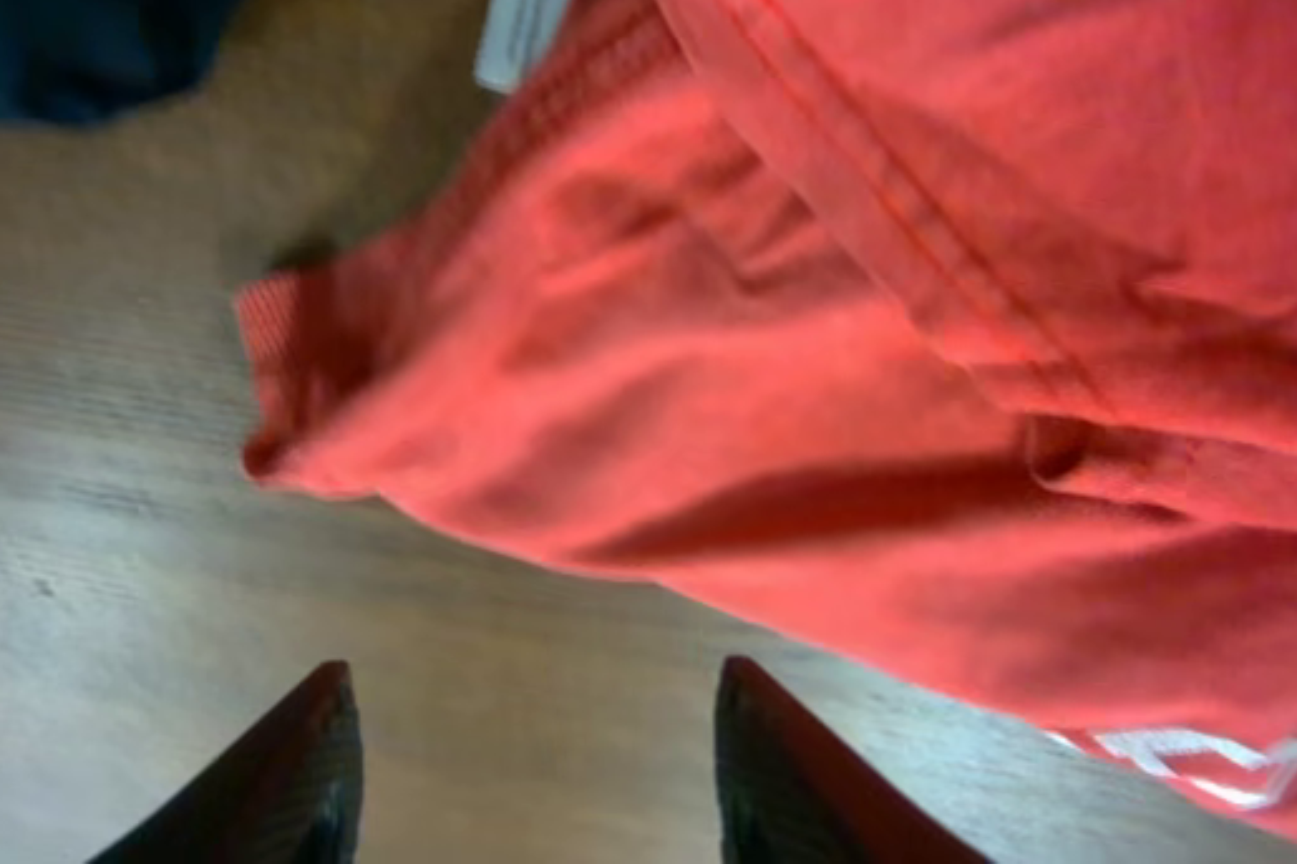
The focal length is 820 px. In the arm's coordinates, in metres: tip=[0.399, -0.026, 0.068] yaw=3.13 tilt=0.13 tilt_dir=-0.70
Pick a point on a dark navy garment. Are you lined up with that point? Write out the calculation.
Dark navy garment: at (56, 41)
Going straight down, the gripper lands at: (574, 466)
Gap right in the picture ≈ -0.066 m
Gap up in the picture ≈ 0.071 m
Picture right, in the arm's axes = (cos(yaw), sin(yaw)) = (cos(3.13), sin(3.13)) = (-1.000, 0.012)
Picture up, in the arm's axes = (-sin(yaw), cos(yaw)) = (-0.012, -1.000)
Move = gap right × picture right + gap up × picture up = -0.066 × (-1.000, 0.012) + 0.071 × (-0.012, -1.000) = (0.065, -0.072) m
New position = tip + move = (0.399, -0.026) + (0.065, -0.072) = (0.464, -0.098) m
Distance to move = √(0.065² + (-0.072)²) = 0.097 m
Lined up (within 0.02 m)? 0.097 ≥ 0.02, so no
